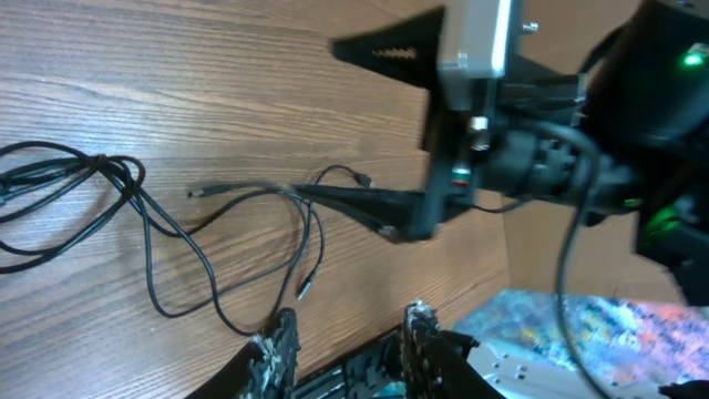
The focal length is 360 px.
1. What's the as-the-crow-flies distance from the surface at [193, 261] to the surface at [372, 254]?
29.3cm
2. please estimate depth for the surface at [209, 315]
40.1cm
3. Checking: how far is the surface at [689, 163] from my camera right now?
19.2cm
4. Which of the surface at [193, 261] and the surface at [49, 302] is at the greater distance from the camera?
The surface at [193, 261]
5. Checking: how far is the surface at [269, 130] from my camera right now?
47.6cm
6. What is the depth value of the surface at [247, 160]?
44.8cm
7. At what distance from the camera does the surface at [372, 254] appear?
60.0cm
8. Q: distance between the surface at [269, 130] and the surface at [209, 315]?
23.8cm
